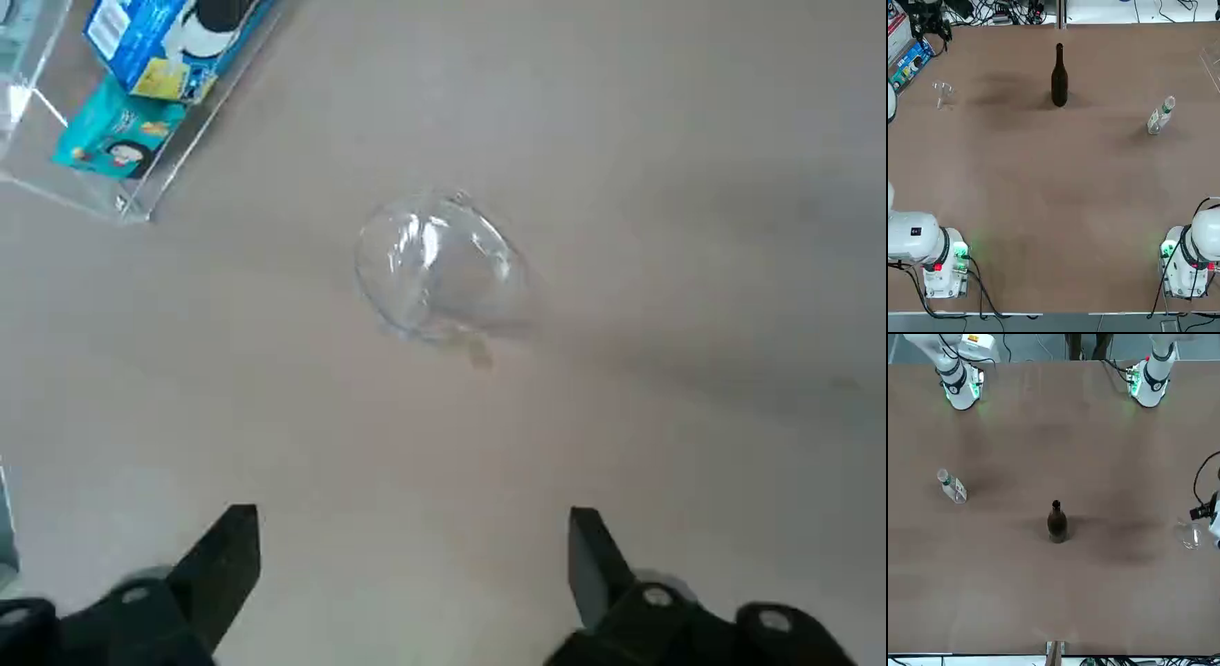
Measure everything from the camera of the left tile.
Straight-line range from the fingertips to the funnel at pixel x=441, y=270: 27.3 cm.
